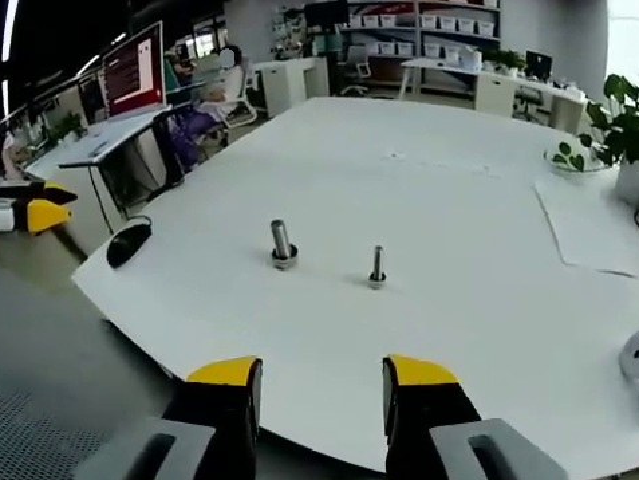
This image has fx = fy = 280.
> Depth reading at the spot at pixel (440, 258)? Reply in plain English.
I'd say 36.5 cm.
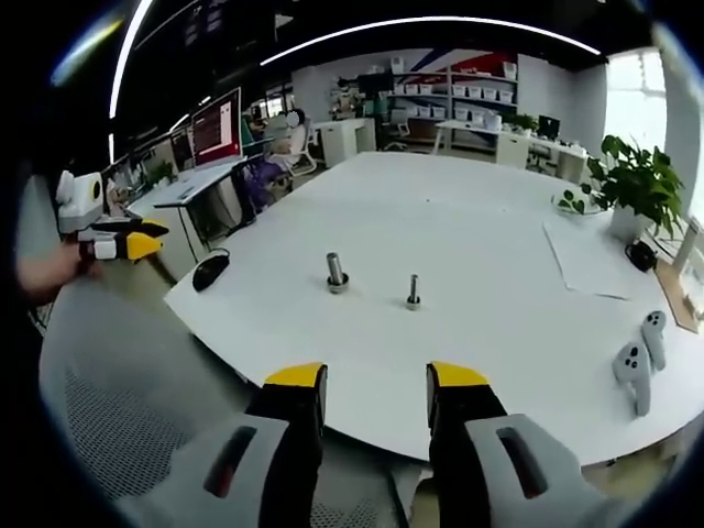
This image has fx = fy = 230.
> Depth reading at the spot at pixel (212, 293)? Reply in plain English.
I'd say 40.7 cm.
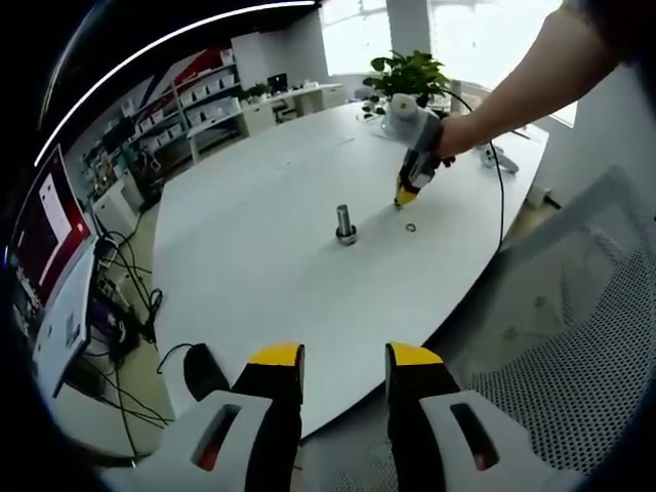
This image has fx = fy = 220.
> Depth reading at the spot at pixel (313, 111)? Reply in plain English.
I'd say 315.1 cm.
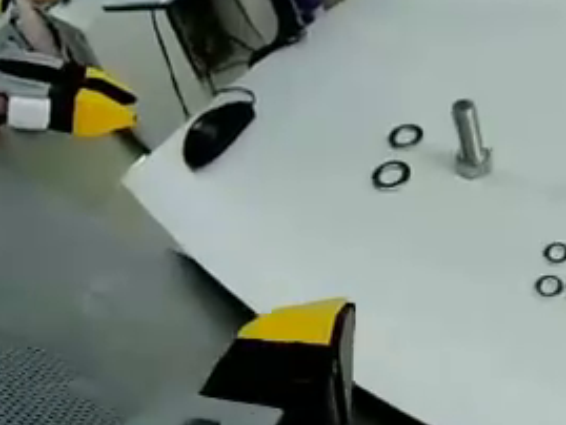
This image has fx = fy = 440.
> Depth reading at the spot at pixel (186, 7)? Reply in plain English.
I'd say 238.6 cm.
